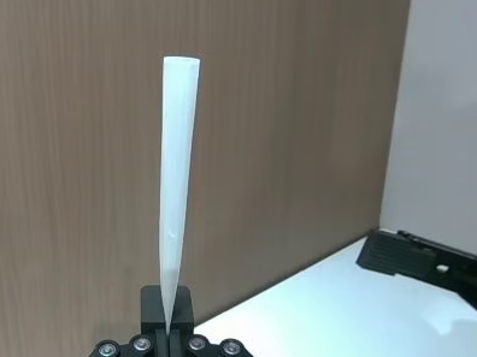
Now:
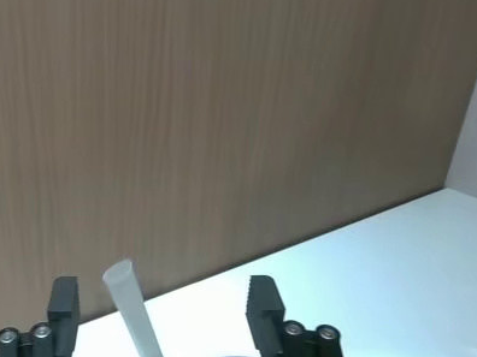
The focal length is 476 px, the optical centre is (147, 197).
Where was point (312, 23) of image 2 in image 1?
[235, 108]
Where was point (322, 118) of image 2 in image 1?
[255, 185]
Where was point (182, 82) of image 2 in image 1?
[122, 175]
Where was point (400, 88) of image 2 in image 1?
[324, 148]
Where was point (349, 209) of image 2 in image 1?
[293, 259]
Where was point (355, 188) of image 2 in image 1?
[296, 240]
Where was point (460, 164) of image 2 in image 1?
[390, 205]
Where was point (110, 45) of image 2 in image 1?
[54, 154]
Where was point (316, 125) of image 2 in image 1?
[250, 192]
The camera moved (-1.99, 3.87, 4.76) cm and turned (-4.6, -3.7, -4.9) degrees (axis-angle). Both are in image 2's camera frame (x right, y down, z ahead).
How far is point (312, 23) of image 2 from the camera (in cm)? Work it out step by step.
Same point in image 1: (235, 108)
Lens distortion: small
Without the rotation = (235, 108) rotated by (4.6, 3.7, 4.9) degrees = (278, 76)
Disparity in y = 76 − 23 = 53 px
Pixels from centre = 76 − 197 = -121 px
Depth = (focal length × move down − pixels from centre × move ahead) / disparity = (476 × 3.87 − (-121) × 4.76) / 53 = (1842.12 − (-575.96)) / 53 = 2418.08 / 53 = 45.6 cm
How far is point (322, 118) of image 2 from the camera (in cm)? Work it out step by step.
Same point in image 1: (255, 185)
Lens distortion: small
Without the rotation = (255, 185) rotated by (4.6, 3.7, 4.9) degrees = (291, 157)
Disparity in y = 157 − 118 = 39 px
Pixels from centre = 157 − 197 = -40 px
Depth = (focal length × move down − pixels from centre × move ahead) / disparity = (476 × 3.87 − (-40) × 4.76) / 39 = (1842.12 − (-190.4)) / 39 = 2032.52 / 39 = 52.1 cm
